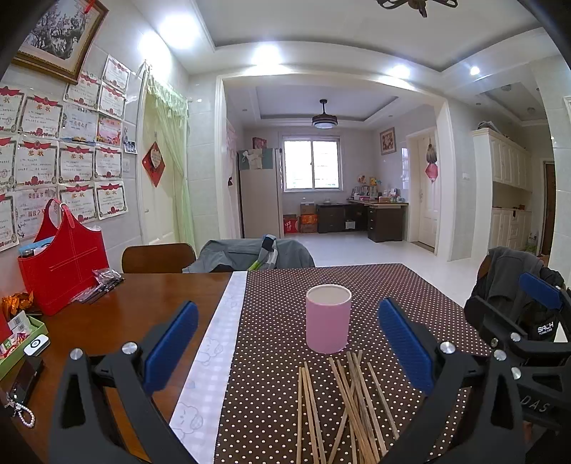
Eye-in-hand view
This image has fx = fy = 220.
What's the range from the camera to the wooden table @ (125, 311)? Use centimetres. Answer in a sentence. It's roughly 42.8 centimetres from the lens.
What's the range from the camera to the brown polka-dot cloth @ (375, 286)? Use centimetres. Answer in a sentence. It's roughly 54.8 centimetres from the lens.
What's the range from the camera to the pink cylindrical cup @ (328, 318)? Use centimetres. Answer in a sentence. It's roughly 30.9 centimetres from the lens.
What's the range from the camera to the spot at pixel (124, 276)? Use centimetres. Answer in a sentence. It's roughly 64.7 centimetres from the lens.
